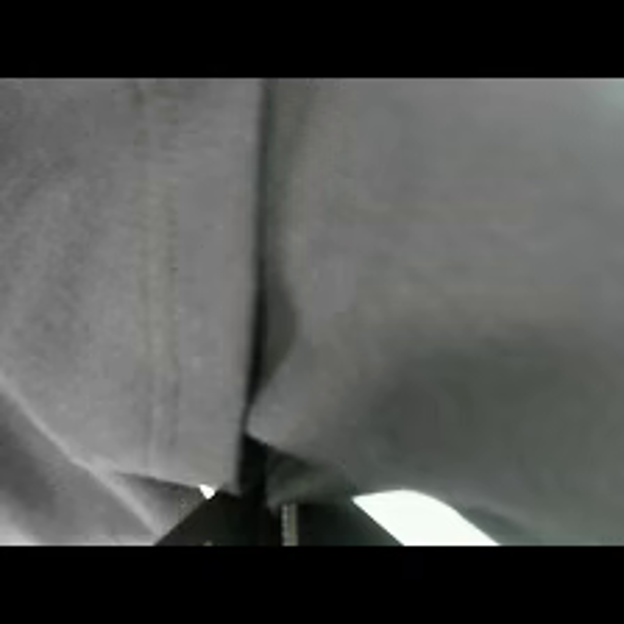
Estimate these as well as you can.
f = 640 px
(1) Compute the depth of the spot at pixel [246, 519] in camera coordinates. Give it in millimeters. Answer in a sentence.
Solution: The spot at pixel [246, 519] sits about 149 millimeters away.
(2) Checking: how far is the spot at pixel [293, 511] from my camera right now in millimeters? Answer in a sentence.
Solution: Its depth is about 154 millimeters.
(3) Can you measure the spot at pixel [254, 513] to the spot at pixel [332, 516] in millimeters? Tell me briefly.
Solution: Around 21 millimeters, point to point.
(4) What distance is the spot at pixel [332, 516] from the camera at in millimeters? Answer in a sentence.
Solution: That's 145 millimeters.
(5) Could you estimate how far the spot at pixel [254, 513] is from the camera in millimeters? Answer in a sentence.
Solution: It's 155 millimeters away.
